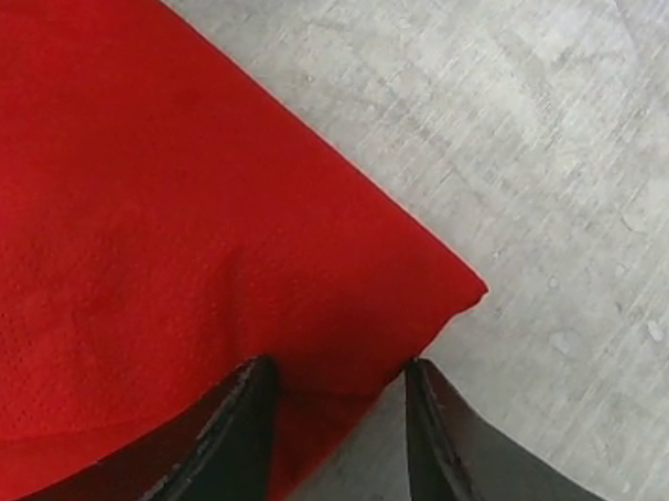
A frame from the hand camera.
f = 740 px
[request] Check whether the distance from the camera to the spot at pixel column 559, row 92 exceeds 340 millimetres. Yes or no?
[reply] No.
[request] Judging from the image, how far is the spot at pixel column 260, row 256 from the spot at pixel column 190, row 6? Use a full sentence.
[reply] Between the spot at pixel column 260, row 256 and the spot at pixel column 190, row 6, the distance is 60 millimetres.
[request] Estimate how far from the lens the spot at pixel column 521, row 413 is. Use a full sentence.
[reply] In this image, the depth of the spot at pixel column 521, row 413 is roughly 157 millimetres.
[request] Quick check: how far is the spot at pixel column 559, row 92 from the spot at pixel column 521, row 413? Use a full sentence.
[reply] As the crow flies, the spot at pixel column 559, row 92 to the spot at pixel column 521, row 413 is 74 millimetres.
[request] At what distance from the camera does the spot at pixel column 190, row 6 appear? Use a full sentence.
[reply] The spot at pixel column 190, row 6 is at a depth of 168 millimetres.
[request] Can you tell how far the spot at pixel column 260, row 256 is from the camera? Use a full sentence.
[reply] Looking through the camera, the spot at pixel column 260, row 256 is about 152 millimetres away.
[request] What is the depth value of the spot at pixel column 542, row 445? Use a full sentence.
[reply] The distance from the camera to the spot at pixel column 542, row 445 comes out to 156 millimetres.
